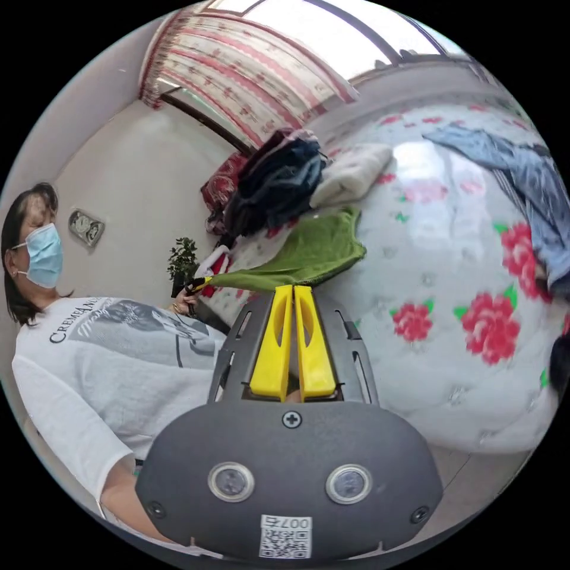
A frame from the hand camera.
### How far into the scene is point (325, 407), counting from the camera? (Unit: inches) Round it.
2 inches

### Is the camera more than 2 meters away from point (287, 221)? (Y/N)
N

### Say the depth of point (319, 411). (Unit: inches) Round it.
2 inches

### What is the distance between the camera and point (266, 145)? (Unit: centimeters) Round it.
58 centimeters

